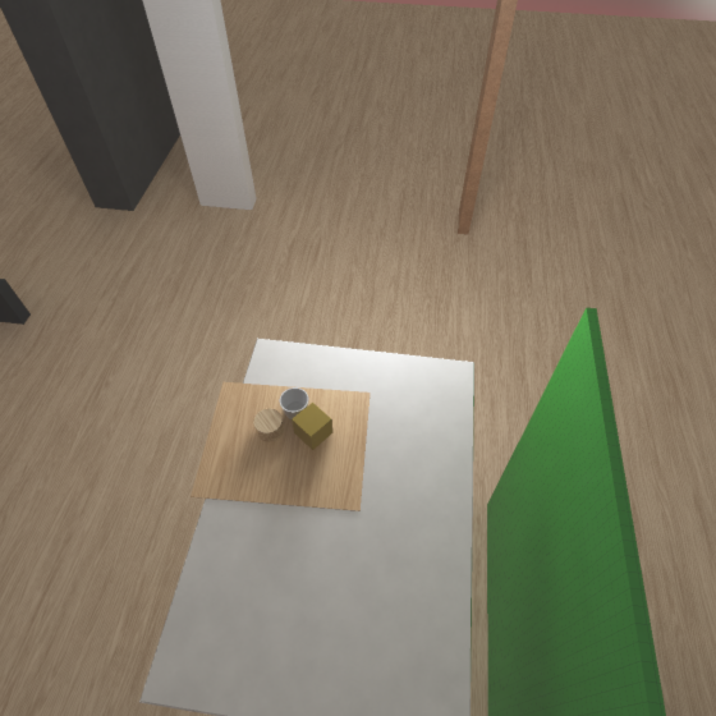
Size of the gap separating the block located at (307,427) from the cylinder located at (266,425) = 2.2 cm
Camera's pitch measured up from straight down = 37 degrees
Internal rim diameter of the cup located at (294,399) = 5.5 cm
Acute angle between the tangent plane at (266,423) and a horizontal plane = 0 degrees
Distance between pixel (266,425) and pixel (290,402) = 8.9 cm
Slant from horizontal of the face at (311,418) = 0 degrees
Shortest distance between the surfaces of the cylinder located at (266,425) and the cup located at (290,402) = 1.0 cm
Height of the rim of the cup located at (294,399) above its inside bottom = 4.2 cm
